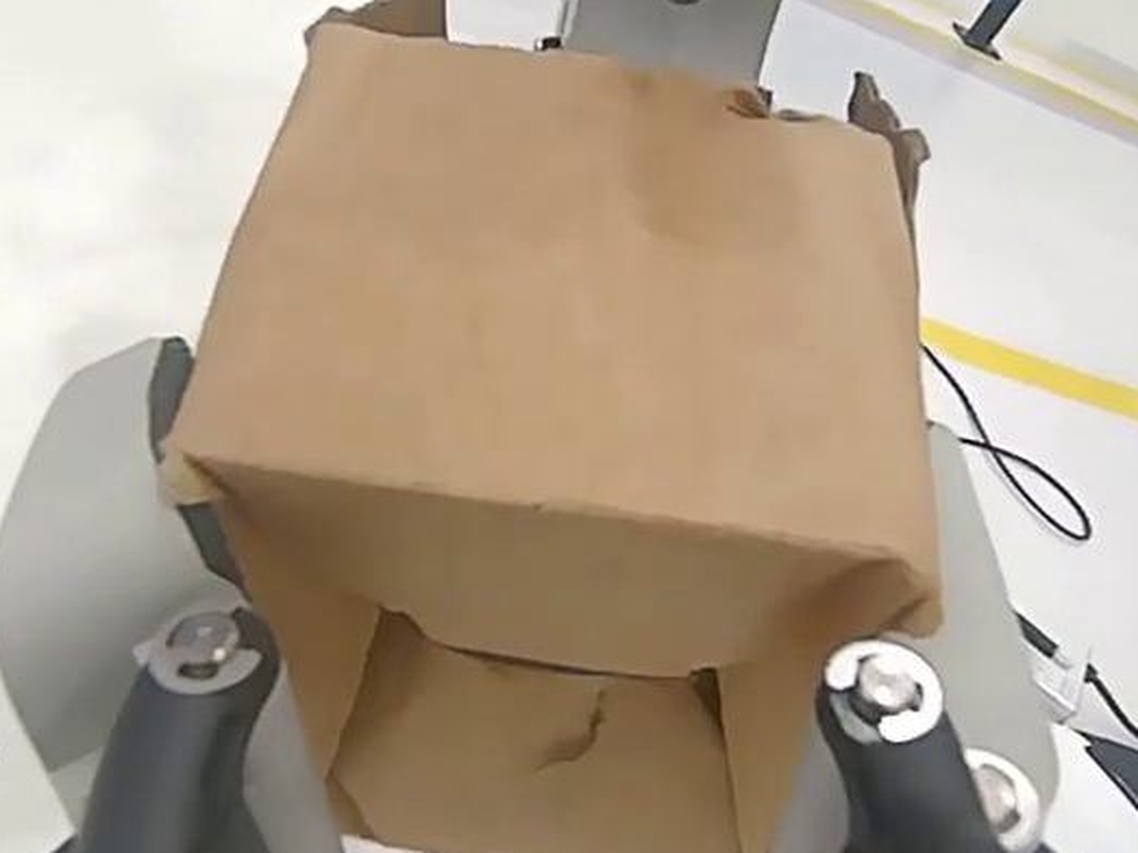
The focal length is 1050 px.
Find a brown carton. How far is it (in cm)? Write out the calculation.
Pixel: (555, 427)
Opposite edges: (198, 357), (934, 544)
Size in the image = √((934 - 198)² + (544 - 357)²) = 759 px
Real size ≈ 7.8 cm
Distance = focal length × real size / size in the image = 1050 × 7.8 / 759 = 10.8 cm
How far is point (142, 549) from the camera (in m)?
0.10
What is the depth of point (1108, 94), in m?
3.33
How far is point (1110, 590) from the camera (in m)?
1.60
